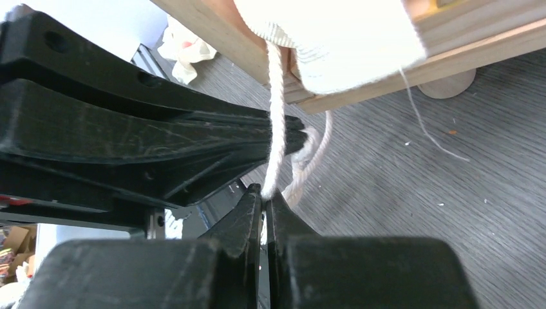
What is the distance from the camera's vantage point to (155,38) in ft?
2.25

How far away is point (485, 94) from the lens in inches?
7.17

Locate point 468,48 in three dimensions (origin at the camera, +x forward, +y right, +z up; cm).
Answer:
(10.5, 7.6, 4.2)

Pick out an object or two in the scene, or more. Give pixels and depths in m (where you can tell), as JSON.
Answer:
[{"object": "white cord", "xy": [275, 116]}, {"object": "grey table", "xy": [451, 180], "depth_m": 0.181}]

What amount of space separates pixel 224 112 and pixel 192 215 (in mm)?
239

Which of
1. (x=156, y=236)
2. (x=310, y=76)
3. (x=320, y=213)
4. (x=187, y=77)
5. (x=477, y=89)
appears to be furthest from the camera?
(x=187, y=77)

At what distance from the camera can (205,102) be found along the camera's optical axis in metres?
0.13

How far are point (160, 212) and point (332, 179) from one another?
5.57 inches

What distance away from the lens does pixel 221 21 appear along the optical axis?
10.1 centimetres

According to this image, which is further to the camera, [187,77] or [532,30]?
[187,77]

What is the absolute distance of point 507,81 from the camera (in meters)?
0.18

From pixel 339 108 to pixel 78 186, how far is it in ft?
0.69

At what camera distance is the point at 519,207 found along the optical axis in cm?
15.5

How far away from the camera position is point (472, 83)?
0.620 feet

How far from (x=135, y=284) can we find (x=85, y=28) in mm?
753

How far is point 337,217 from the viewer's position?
224 mm

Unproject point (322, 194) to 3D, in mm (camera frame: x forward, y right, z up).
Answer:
(238, 45, -31)
